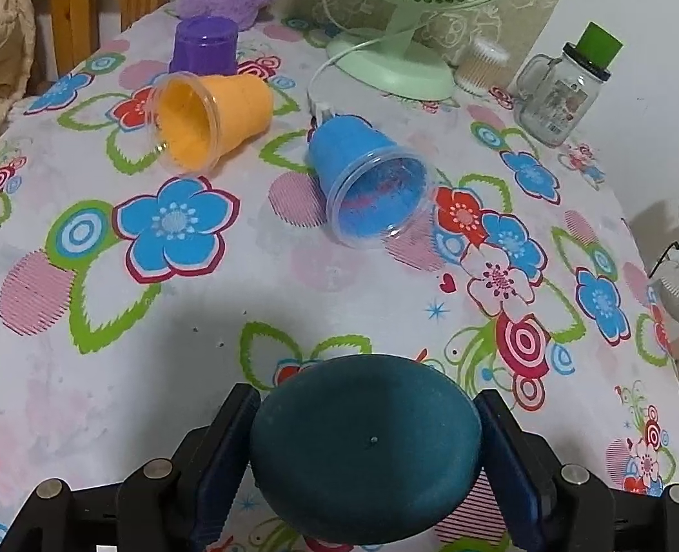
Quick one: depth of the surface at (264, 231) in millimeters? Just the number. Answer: 264
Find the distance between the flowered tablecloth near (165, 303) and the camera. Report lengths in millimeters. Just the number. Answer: 217
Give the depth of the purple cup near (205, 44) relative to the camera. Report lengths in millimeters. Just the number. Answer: 262
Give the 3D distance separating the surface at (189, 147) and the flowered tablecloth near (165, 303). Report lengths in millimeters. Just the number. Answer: 135
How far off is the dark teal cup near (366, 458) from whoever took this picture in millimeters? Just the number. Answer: 77
